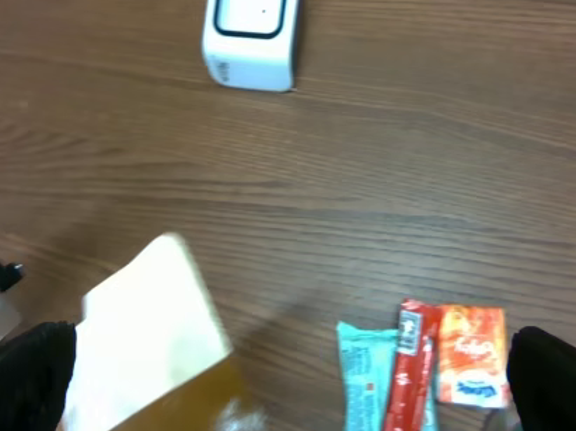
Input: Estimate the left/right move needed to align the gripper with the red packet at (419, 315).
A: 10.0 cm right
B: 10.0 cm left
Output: A
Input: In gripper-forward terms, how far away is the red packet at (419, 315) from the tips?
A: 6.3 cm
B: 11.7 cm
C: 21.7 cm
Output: C
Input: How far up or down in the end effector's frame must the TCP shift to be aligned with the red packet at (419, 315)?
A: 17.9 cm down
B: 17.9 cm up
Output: A
